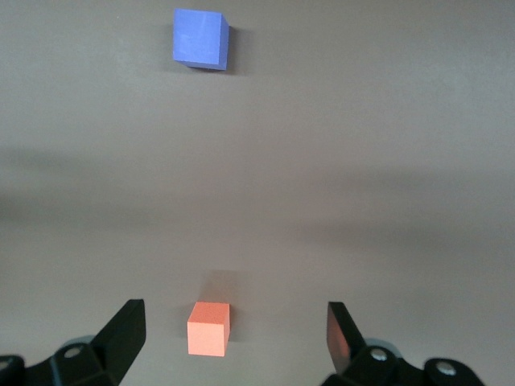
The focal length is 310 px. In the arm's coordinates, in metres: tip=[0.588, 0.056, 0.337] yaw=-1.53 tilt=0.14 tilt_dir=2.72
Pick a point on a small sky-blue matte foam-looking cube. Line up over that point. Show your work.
Small sky-blue matte foam-looking cube: pixel (201, 31)
Where the gripper would land: (263, 180)
Offset right in the image: about -0.073 m
Offset up in the image: about 0.202 m
Image right, in the arm's axes = (cos(yaw), sin(yaw)) = (cos(-1.53), sin(-1.53)) = (0.041, -0.999)
Image up, in the arm's axes = (-sin(yaw), cos(yaw)) = (0.999, 0.041)
Move = offset right * image right + offset up * image up = -0.073 * (0.041, -0.999) + 0.202 * (0.999, 0.041) = (0.199, 0.081) m
New position = tip + move = (0.588, 0.056) + (0.199, 0.081) = (0.787, 0.137) m
Distance to move = sqrt(0.199^2 + 0.081^2) = 0.215 m
Already lined up (within 0.02 m)? 0.215 >= 0.02, so no
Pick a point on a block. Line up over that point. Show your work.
Block: pixel (208, 322)
Where the gripper would land: (263, 180)
Offset right in the image: about -0.091 m
Offset up in the image: about -0.226 m
Image right, in the arm's axes = (cos(yaw), sin(yaw)) = (cos(-1.53), sin(-1.53)) = (0.041, -0.999)
Image up, in the arm's axes = (-sin(yaw), cos(yaw)) = (0.999, 0.041)
Move = offset right * image right + offset up * image up = -0.091 * (0.041, -0.999) + (-0.226) * (0.999, 0.041) = (-0.230, 0.082) m
New position = tip + move = (0.588, 0.056) + (-0.230, 0.082) = (0.358, 0.138) m
Distance to move = sqrt((-0.230)^2 + 0.082^2) = 0.244 m
Already lined up (within 0.02 m)? 0.244 >= 0.02, so no
